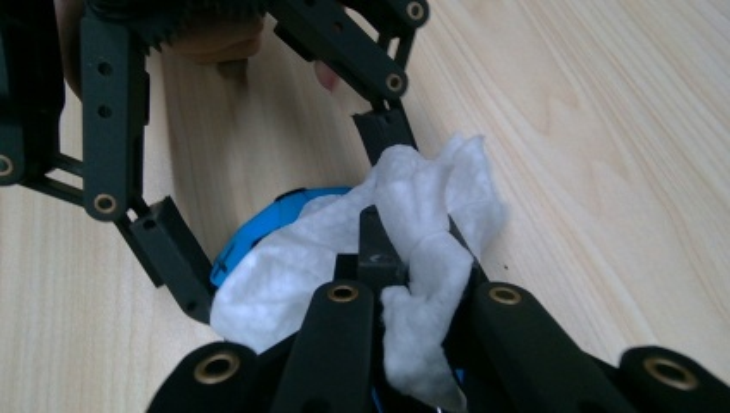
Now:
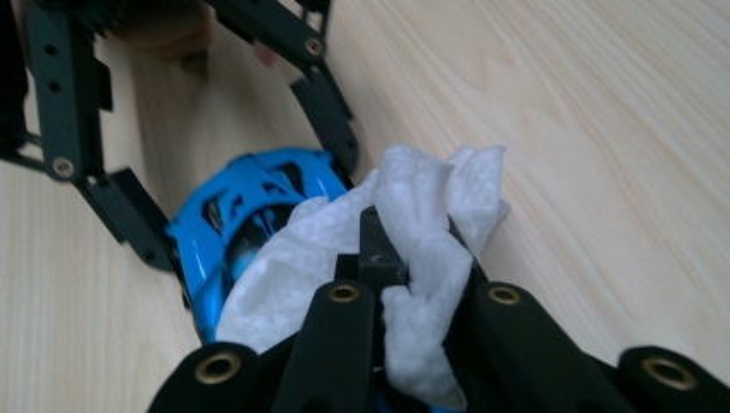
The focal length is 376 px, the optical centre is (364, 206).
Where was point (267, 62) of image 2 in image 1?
[328, 86]
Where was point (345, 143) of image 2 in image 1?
moved
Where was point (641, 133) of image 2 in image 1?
[714, 199]
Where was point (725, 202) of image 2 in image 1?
out of view
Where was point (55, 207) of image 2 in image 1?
[76, 219]
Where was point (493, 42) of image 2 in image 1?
[557, 80]
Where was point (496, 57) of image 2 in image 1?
[560, 97]
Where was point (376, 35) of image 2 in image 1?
[432, 58]
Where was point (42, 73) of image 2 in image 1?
[91, 94]
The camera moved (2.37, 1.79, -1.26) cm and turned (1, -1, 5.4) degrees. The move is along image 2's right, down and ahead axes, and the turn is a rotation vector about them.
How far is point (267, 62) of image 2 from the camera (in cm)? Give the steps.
Match in image 1: (328, 86)
Lens distortion: small
Corrected for the turn = (328, 86) rotated by (-1, 1, -5.4) degrees = (324, 97)
Disparity in x = 324 − 267 = 57 px
Pixels from centre = 324 − 364 = -40 px
Depth = (focal length × move right − pixels from centre × move ahead) ÷ disparity = (376 × 2.37 − (-40) × (-1.26)) ÷ 57 = (891.12 − 50.4) ÷ 57 = 840.72 ÷ 57 = 14.7 cm
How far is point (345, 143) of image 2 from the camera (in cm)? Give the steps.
Match in image 1: it moved, so can't triangulate
Depth ≈ 13.8 cm
